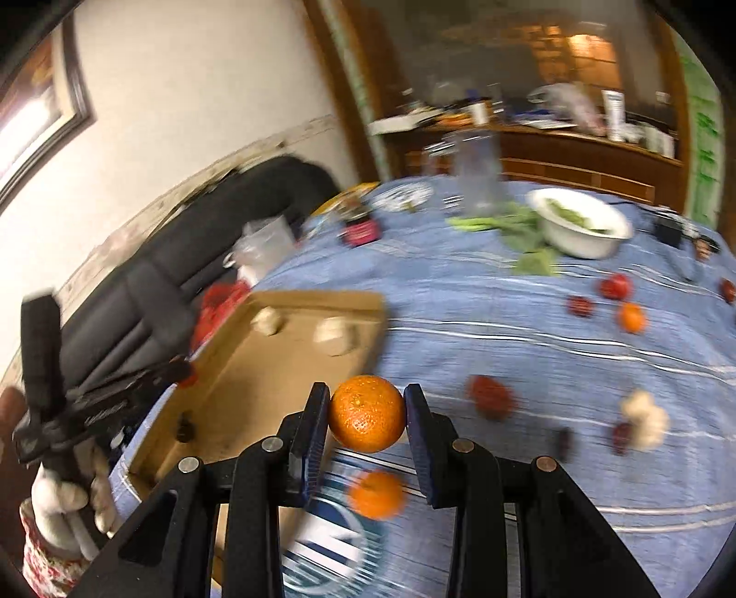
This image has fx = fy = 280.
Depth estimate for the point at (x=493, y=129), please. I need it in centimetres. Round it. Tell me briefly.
The camera is separated from the point at (x=493, y=129) by 70 centimetres.

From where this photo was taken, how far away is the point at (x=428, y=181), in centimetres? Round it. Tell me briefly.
From where the picture was taken, the point at (x=428, y=181) is about 57 centimetres away.

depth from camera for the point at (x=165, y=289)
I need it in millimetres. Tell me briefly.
In camera coordinates, the point at (x=165, y=289) has a depth of 878 millimetres.

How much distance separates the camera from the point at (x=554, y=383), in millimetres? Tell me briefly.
The camera is separated from the point at (x=554, y=383) by 194 millimetres.

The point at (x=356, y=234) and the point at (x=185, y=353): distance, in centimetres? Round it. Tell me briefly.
The 3D distance between the point at (x=356, y=234) and the point at (x=185, y=353) comes to 86 centimetres.

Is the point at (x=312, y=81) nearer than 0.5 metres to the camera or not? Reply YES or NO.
NO.

